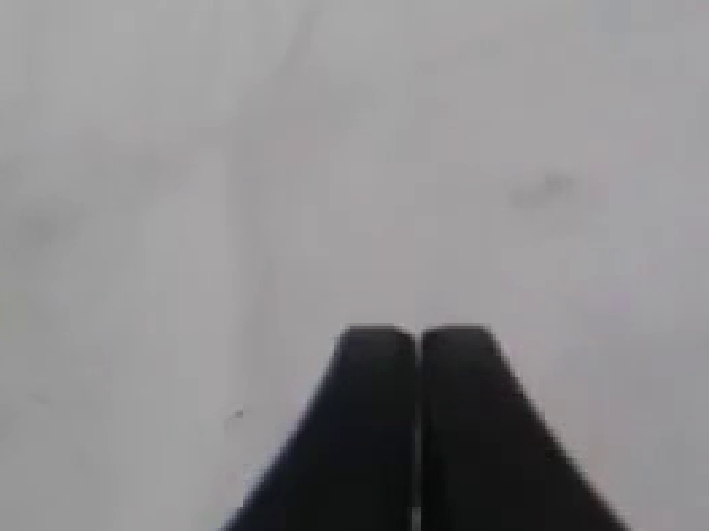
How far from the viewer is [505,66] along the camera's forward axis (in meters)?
0.253

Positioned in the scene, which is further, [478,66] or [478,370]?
[478,66]

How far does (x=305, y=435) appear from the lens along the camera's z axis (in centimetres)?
9.9

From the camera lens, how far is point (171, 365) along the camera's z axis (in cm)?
25.0

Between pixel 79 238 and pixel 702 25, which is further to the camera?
pixel 79 238

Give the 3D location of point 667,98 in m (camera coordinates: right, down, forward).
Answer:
(0.056, -0.030, 0.234)

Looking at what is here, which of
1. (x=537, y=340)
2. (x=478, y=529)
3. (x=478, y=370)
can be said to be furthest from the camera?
(x=537, y=340)

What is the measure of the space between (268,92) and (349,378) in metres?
0.175

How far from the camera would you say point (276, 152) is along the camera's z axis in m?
0.266

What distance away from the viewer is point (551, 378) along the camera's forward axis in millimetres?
218

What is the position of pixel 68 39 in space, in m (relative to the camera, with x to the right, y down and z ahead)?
(-0.067, -0.053, 0.310)

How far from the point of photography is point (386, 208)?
0.248m

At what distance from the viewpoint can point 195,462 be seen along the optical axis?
0.237m

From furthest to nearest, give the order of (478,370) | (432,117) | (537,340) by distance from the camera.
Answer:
(432,117), (537,340), (478,370)

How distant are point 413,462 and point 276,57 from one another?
18.7cm

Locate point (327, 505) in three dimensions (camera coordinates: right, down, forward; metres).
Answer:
(-0.002, 0.015, 0.089)

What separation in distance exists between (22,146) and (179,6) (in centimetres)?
4.6

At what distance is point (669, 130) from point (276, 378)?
0.269 feet

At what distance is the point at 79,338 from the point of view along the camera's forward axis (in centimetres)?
26.2

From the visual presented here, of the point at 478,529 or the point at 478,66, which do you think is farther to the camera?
the point at 478,66

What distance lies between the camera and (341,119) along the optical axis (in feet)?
0.864

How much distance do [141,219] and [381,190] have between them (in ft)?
0.173

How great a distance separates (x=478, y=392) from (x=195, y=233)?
165 mm
